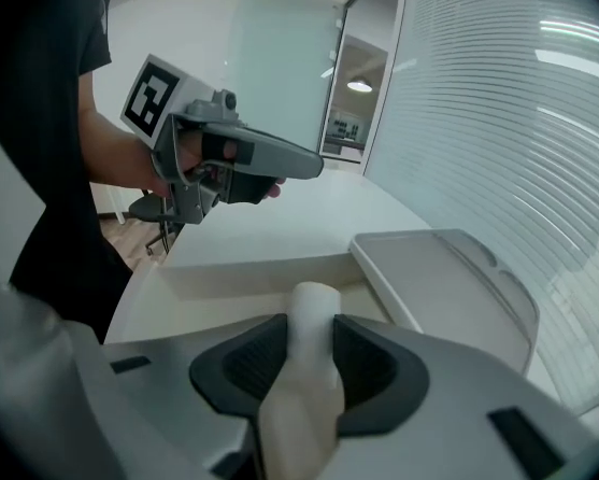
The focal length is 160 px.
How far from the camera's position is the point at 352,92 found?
151.5cm

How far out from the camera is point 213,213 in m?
0.314

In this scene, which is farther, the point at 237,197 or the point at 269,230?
the point at 269,230

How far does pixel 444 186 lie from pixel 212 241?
0.593 m

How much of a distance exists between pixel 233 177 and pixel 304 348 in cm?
17.0

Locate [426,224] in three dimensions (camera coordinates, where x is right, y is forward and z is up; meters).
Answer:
(0.387, 0.416, 0.046)

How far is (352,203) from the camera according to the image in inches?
17.00

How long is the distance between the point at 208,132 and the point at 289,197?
1.020 ft

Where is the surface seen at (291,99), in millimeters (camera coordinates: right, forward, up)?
(-78, 1129, 1199)

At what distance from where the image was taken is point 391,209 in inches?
17.56

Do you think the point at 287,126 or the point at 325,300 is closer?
the point at 325,300

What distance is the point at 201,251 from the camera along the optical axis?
0.764 feet

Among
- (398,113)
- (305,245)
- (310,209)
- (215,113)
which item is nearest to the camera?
(215,113)

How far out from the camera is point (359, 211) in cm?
40.0

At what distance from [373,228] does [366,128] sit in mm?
2210

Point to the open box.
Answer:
(244, 278)

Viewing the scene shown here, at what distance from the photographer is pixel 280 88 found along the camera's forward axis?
3.459 feet

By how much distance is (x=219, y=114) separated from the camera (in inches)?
4.67
